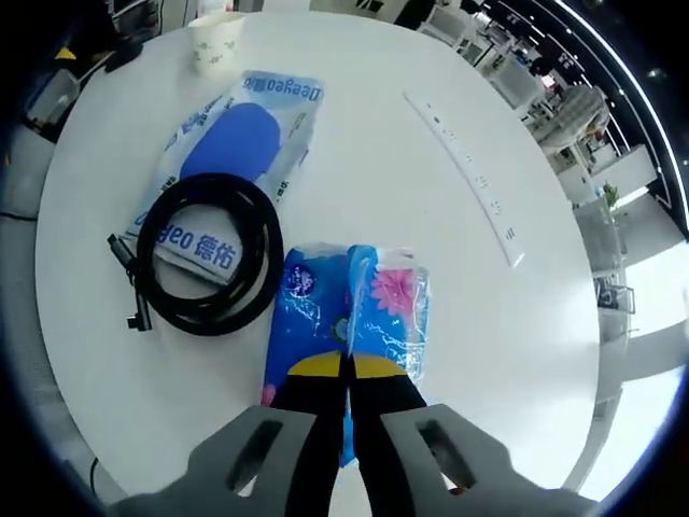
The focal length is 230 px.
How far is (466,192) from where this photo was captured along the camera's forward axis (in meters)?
0.248

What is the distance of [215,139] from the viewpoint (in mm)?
152

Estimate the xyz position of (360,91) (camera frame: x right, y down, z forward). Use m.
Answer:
(0.017, -0.216, 0.246)

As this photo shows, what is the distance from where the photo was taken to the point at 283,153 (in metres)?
0.166

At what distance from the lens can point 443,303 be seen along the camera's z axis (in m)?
0.191

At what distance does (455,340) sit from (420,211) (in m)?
0.129

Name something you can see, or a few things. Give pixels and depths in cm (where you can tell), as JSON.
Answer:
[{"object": "blue packaged cloth", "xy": [242, 139], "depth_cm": 15.9}, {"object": "black coiled cable", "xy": [205, 269]}, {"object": "white power strip", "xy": [468, 178], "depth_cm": 26.0}, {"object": "paper cup", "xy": [213, 41]}, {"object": "white table", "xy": [388, 172], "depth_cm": 21.3}, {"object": "blue tissue pack", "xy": [355, 313], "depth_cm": 11.5}]

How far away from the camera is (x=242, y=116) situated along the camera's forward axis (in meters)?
0.163

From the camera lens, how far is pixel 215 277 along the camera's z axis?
0.130 meters

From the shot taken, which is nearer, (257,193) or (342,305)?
(342,305)

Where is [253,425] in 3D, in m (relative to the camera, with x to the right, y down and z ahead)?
(-0.028, 0.051, 0.049)

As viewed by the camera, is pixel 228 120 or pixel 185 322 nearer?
pixel 185 322

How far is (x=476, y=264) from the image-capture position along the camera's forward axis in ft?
0.719

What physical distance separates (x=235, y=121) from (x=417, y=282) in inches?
7.86

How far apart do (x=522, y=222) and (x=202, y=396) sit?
1.467ft

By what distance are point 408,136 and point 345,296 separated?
21.7 centimetres

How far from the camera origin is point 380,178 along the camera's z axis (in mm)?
208

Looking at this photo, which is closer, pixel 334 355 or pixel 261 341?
pixel 334 355
